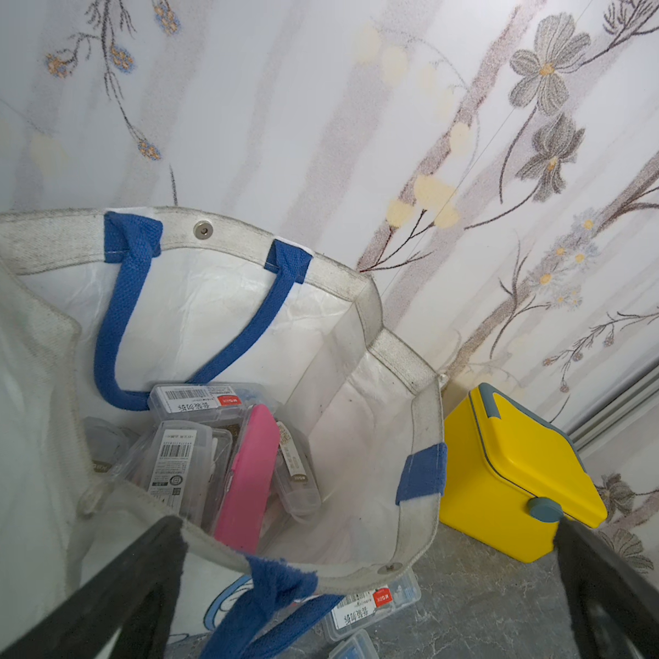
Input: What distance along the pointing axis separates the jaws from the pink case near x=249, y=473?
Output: 16.6 centimeters
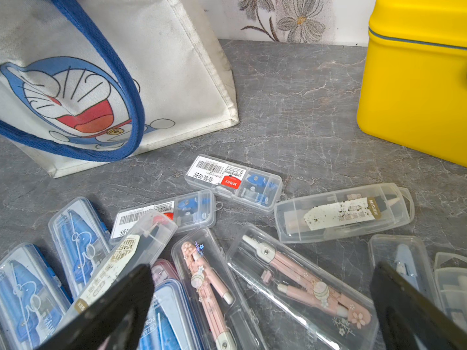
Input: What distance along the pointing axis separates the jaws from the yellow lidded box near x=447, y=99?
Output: 12.8 centimeters
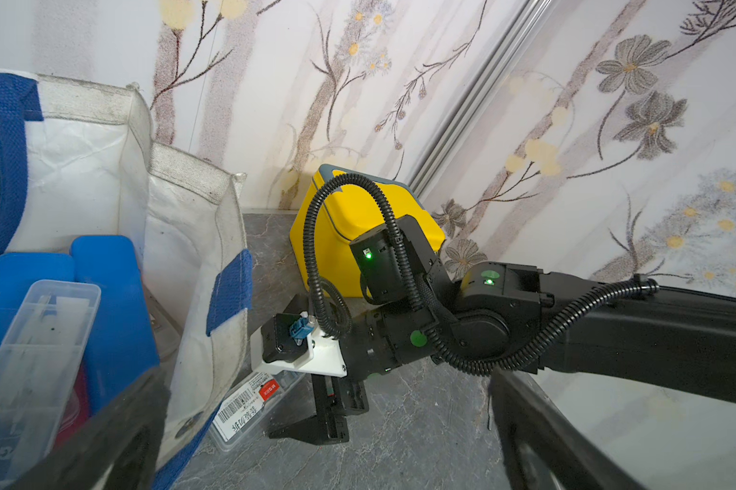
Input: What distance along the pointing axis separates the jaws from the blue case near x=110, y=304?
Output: 14.1 centimeters
